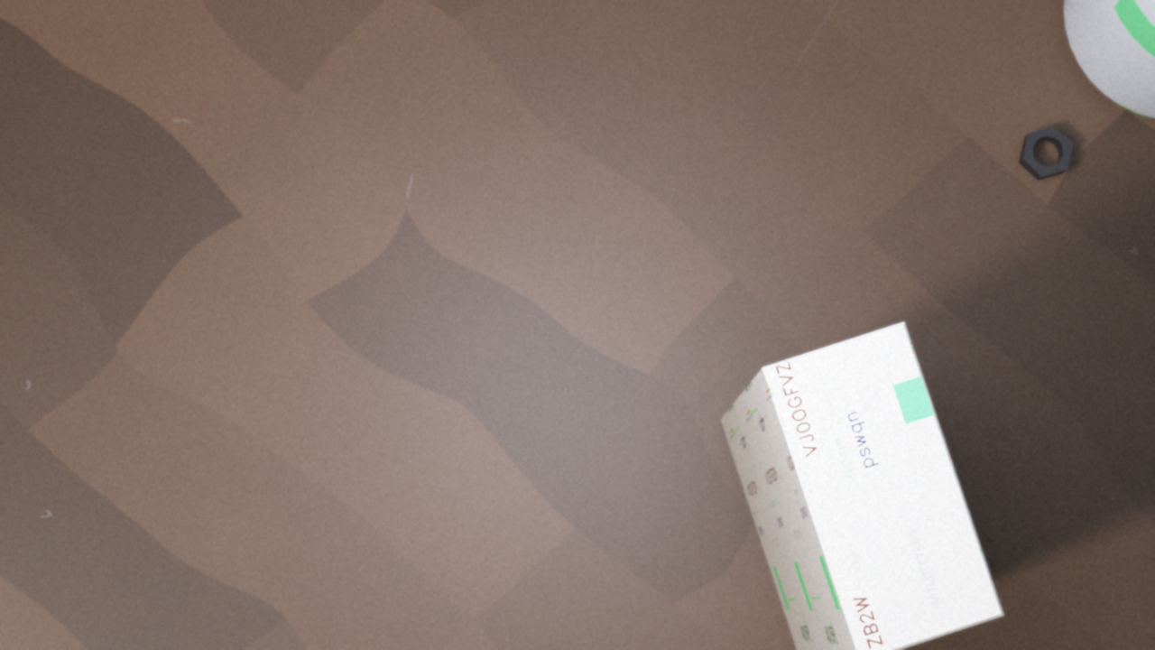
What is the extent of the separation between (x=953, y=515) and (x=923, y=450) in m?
0.02

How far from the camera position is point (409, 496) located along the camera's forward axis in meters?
0.89

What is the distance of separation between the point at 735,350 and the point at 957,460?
0.09m

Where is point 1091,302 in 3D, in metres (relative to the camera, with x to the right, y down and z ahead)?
(0.179, -0.008, 0.902)

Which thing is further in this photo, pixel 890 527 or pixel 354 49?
pixel 354 49

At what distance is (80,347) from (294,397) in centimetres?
7.6

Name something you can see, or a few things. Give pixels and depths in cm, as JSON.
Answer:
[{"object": "box", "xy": [858, 498], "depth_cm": 70.5}]

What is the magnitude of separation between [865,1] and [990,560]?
200 millimetres

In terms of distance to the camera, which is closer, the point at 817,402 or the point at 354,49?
the point at 817,402

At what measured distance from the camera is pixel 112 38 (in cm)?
91.0

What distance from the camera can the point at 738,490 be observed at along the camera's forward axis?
89.4 cm

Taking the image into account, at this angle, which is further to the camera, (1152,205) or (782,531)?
(1152,205)

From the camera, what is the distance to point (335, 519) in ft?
2.93

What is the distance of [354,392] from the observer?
897 millimetres

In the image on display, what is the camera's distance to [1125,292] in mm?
903

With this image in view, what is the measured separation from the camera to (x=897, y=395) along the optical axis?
0.71 m

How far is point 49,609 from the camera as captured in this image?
0.89m

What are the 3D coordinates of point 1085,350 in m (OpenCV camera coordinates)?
(0.176, 0.009, 0.900)
